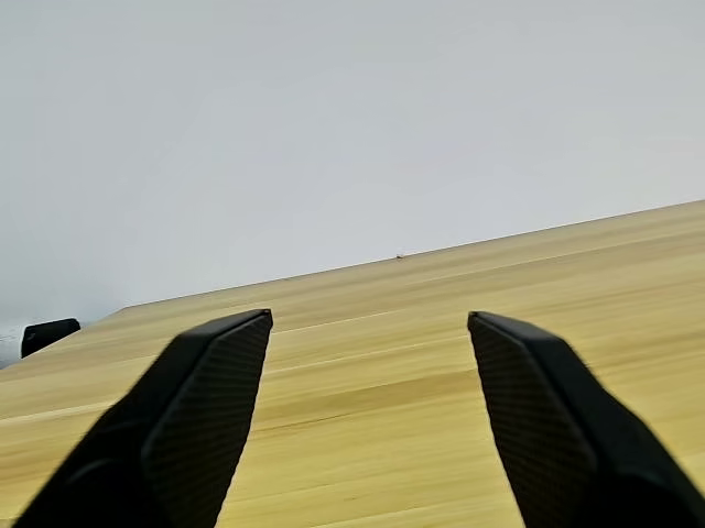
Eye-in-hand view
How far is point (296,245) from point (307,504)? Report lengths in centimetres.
59.8

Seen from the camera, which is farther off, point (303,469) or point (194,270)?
point (194,270)

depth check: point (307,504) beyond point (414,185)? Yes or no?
no

